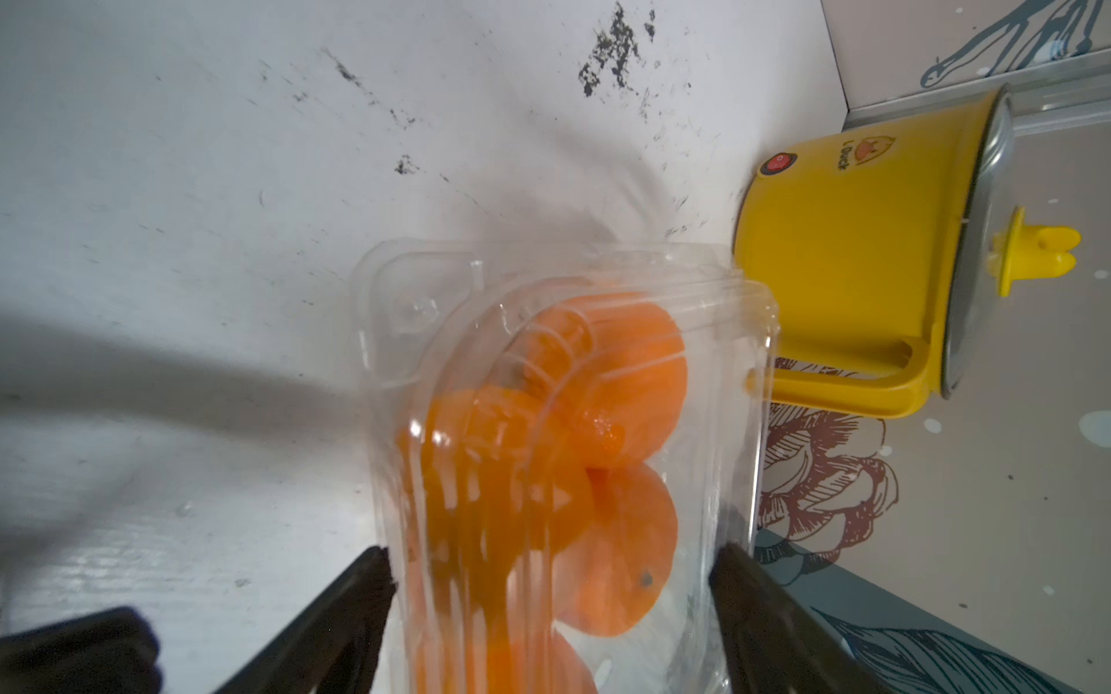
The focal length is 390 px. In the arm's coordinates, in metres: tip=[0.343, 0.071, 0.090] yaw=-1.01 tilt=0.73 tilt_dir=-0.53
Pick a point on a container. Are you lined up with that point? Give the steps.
Container: at (889, 242)
Spot straight below the gripper: (429, 450)
Gap right in the picture ≈ 0.223 m
Gap up in the picture ≈ 0.084 m
Picture right, in the arm's axes = (cos(yaw), sin(yaw)) = (cos(-1.01), sin(-1.01)) = (0.532, -0.847)
Picture up, in the arm's axes = (-sin(yaw), cos(yaw)) = (0.847, 0.532)
Move = gap right * picture right + gap up * picture up = 0.223 * (0.532, -0.847) + 0.084 * (0.847, 0.532) = (0.190, -0.144) m
Target = tip + move = (0.343, 0.071) + (0.190, -0.144) = (0.533, -0.073) m
Distance to move = sqrt(0.190^2 + (-0.144)^2) = 0.238 m
Lined up (within 0.02 m)? 0.238 >= 0.02, so no
